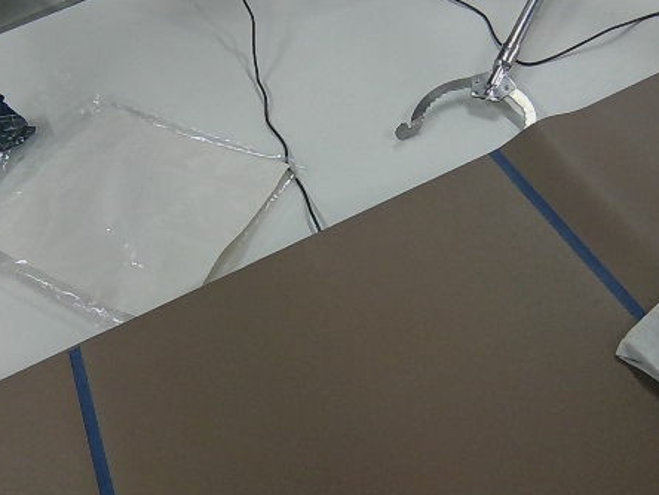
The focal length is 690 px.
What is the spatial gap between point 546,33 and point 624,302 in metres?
0.469

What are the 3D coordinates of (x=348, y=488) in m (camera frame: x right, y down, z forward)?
(0.013, 0.163, 0.471)

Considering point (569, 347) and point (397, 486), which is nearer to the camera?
point (397, 486)

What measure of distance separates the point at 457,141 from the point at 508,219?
222 mm

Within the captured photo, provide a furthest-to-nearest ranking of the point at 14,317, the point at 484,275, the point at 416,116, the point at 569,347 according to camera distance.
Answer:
the point at 416,116
the point at 14,317
the point at 484,275
the point at 569,347

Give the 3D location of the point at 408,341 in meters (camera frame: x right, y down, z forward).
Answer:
(0.061, 0.071, 0.527)

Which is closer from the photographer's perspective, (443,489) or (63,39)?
(443,489)

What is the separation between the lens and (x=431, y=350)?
20.45 inches

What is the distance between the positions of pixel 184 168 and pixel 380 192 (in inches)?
9.36

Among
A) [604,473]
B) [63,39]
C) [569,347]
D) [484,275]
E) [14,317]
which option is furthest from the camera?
[63,39]

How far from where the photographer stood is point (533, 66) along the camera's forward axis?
831 mm

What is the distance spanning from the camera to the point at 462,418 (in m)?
0.485

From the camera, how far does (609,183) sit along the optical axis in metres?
0.579

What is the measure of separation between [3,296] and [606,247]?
2.001ft

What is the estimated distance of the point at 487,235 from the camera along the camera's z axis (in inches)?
22.43

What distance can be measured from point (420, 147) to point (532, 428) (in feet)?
1.283

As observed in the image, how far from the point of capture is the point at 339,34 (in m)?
0.925

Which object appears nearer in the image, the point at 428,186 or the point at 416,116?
the point at 428,186

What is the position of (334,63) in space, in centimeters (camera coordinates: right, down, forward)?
(0.7, -23.8, 89.2)

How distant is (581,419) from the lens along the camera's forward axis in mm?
470

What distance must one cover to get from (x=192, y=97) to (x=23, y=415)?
0.480 metres

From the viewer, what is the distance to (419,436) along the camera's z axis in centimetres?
48.3

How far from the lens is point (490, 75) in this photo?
0.793m
